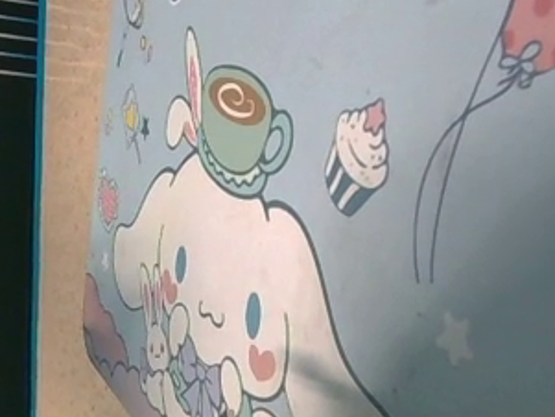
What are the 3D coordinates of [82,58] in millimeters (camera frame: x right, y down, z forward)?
(-146, -112, 539)

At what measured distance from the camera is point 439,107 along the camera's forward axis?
0.086 m

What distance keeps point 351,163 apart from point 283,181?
19mm

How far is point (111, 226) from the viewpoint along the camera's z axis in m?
0.192

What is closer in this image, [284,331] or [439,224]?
[439,224]

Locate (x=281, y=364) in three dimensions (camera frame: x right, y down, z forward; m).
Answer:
(0.001, 0.025, 0.116)

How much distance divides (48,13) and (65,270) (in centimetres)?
24.4

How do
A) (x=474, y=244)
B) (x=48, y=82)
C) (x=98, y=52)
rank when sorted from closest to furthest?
1. (x=474, y=244)
2. (x=98, y=52)
3. (x=48, y=82)

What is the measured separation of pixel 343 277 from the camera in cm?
10.2

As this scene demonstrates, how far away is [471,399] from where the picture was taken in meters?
0.080

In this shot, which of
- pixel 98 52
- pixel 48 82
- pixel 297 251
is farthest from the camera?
pixel 48 82

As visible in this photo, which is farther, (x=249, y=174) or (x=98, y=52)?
(x=98, y=52)

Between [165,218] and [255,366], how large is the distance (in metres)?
0.050

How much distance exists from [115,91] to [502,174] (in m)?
0.138

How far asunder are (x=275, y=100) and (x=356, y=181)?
0.027 m

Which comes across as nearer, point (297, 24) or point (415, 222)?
point (415, 222)

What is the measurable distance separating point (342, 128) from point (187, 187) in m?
0.056

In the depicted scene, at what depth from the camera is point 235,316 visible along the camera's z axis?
132 mm

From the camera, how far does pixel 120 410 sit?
428mm

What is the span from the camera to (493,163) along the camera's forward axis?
7.9cm

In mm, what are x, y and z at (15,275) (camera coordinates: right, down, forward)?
(-265, 68, 720)

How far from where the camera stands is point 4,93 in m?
0.721

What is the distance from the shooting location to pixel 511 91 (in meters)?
0.077
